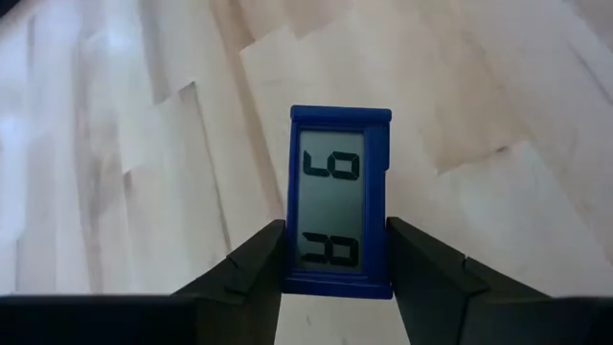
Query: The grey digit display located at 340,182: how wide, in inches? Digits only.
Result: 1.2
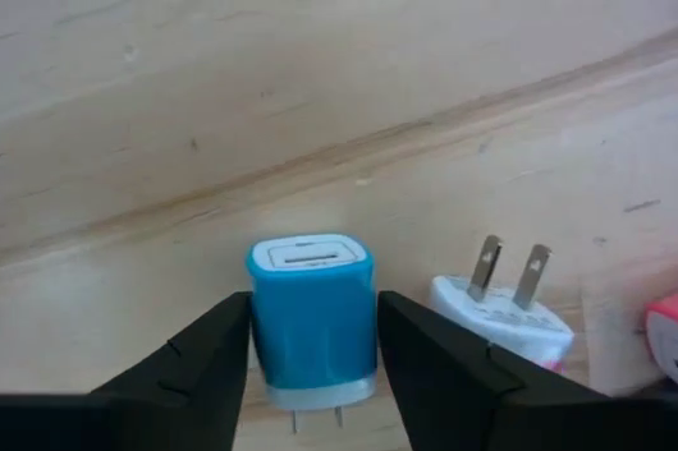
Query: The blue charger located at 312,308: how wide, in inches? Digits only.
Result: 1.1
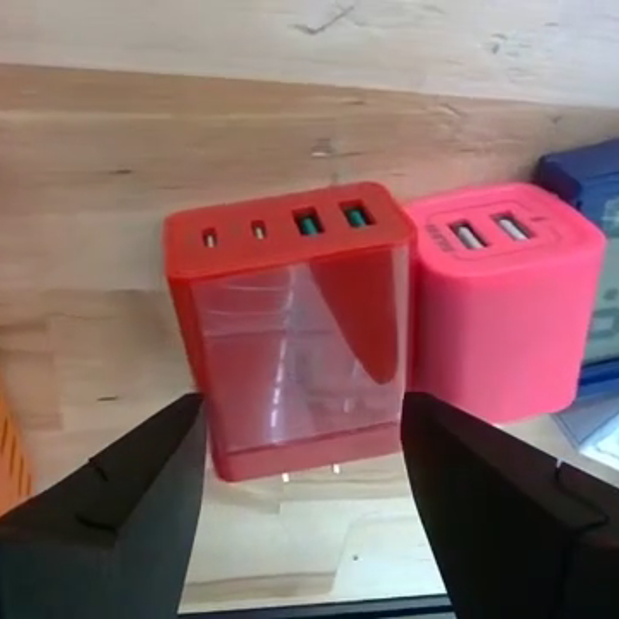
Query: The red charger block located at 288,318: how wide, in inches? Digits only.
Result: 1.6
